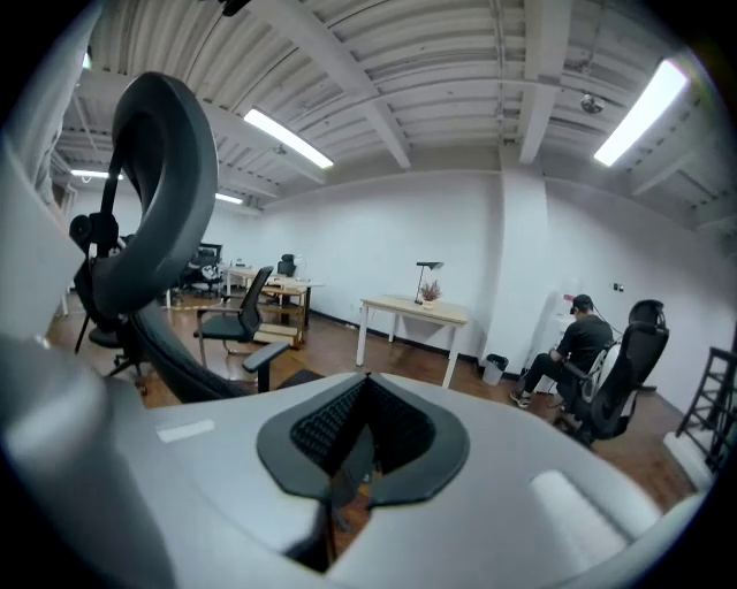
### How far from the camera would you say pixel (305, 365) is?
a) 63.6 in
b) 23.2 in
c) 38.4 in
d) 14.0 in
a) 63.6 in

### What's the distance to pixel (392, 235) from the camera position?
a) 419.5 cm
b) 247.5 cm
b) 247.5 cm

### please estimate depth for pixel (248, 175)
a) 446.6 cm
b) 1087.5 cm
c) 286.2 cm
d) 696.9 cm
c) 286.2 cm

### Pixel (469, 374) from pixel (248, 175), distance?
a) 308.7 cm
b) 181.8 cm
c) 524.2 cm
c) 524.2 cm

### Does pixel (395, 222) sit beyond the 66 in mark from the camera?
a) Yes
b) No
a) Yes

